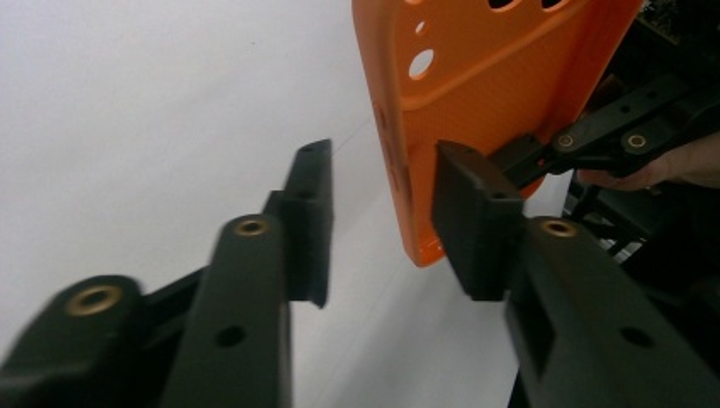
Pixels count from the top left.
Query: Which of these two is further from the camera: the spot at <269, 34>, the spot at <430, 138>?
[A] the spot at <430, 138>
[B] the spot at <269, 34>
Result: B
Query: How long would a straight line from the spot at <438, 45> to the spot at <184, 63> be?
[A] 1009 mm
[B] 131 mm
[C] 511 mm
[D] 258 mm
Result: D
Query: distance from camera to the spot at <119, 218>?
[A] 217 mm
[B] 104 mm
[C] 450 mm
[D] 50 mm
Result: A
Query: The spot at <430, 138> to the spot at <119, 218>, how far?
[A] 387 mm
[B] 193 mm
Result: B
Query: the spot at <438, 45> or the spot at <12, 213> nearer to camera
[A] the spot at <438, 45>
[B] the spot at <12, 213>
Result: A
Query: i need the depth for the spot at <374, 141>
[A] 1316 mm
[B] 648 mm
[C] 320 mm
[D] 2670 mm
Result: C
Query: The spot at <184, 63> is how far from the camera?
[A] 709 mm
[B] 186 mm
[C] 291 mm
[D] 454 mm
Result: C
